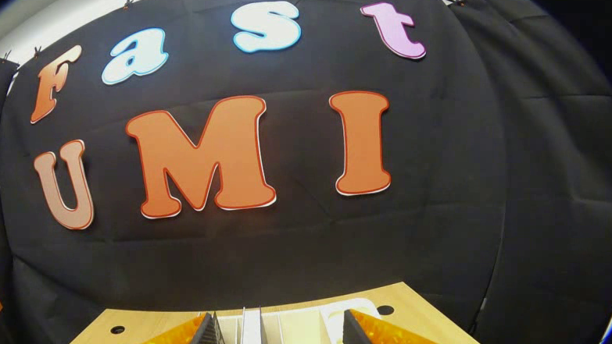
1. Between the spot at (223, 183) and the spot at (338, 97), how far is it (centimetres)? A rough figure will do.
39
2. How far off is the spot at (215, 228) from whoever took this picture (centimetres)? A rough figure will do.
62
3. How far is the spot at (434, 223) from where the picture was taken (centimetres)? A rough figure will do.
75
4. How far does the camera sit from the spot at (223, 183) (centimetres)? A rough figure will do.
60
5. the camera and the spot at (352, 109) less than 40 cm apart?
Nope.
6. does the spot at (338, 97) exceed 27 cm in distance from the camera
Yep.
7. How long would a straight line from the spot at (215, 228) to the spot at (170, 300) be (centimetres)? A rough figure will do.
35
